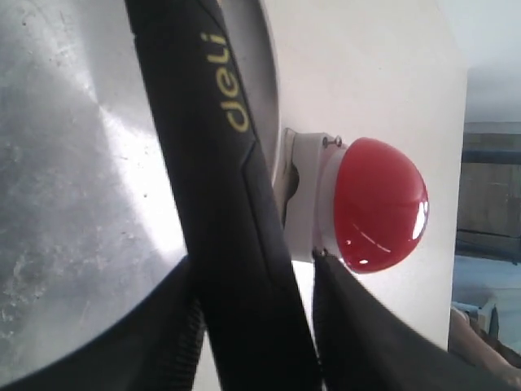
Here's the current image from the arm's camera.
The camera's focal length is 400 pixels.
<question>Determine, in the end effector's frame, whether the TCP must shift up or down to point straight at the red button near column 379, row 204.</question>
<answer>down</answer>
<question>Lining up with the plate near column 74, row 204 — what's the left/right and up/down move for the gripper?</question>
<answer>left 66 mm; up 14 mm</answer>
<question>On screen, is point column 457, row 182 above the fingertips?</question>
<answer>yes</answer>
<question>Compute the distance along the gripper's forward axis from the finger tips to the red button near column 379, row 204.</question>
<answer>roughly 113 mm</answer>
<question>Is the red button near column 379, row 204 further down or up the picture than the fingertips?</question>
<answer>up</answer>
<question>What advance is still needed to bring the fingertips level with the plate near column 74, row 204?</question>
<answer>roughly 27 mm</answer>
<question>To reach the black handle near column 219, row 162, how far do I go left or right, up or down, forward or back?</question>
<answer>left 11 mm; up 43 mm; back 15 mm</answer>
